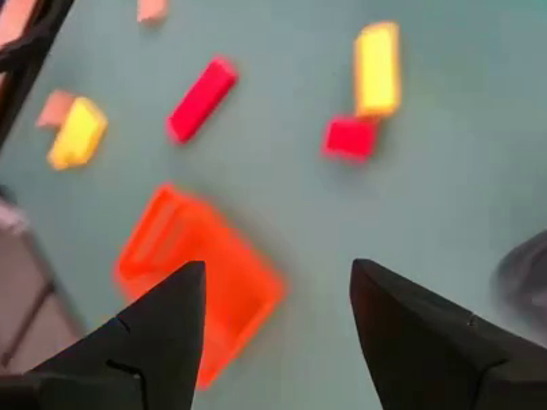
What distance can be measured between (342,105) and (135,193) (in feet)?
0.858

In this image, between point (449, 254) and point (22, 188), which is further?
point (22, 188)

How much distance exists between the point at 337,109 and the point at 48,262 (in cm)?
44.9

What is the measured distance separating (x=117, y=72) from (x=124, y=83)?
0.020 metres

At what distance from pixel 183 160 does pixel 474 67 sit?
28.1cm

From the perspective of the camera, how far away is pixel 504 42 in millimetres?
314

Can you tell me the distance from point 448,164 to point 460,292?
0.301 ft

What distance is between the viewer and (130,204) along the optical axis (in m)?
0.504

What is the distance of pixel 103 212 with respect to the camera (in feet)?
1.735

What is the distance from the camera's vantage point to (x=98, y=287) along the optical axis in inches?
20.85

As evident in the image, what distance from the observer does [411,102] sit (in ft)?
1.132

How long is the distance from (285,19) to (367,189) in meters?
0.175

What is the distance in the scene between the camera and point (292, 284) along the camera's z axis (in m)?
0.391

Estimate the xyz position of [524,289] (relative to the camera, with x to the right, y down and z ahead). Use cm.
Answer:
(16.6, 5.6, 30.1)

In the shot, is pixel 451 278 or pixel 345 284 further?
pixel 345 284

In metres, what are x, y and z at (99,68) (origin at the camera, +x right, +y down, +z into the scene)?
(-0.218, -0.171, 0.544)

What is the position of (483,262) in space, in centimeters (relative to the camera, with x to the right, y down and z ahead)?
(14.5, 4.0, 31.4)

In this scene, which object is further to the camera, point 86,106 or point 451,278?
point 86,106

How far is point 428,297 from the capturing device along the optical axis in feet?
0.279

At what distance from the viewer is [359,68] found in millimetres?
342

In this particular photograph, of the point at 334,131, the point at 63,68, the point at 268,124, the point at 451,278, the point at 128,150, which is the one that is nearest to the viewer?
the point at 451,278

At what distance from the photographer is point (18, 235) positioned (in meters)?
0.628

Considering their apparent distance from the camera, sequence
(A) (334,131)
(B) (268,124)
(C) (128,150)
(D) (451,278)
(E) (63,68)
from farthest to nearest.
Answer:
(E) (63,68), (C) (128,150), (B) (268,124), (A) (334,131), (D) (451,278)
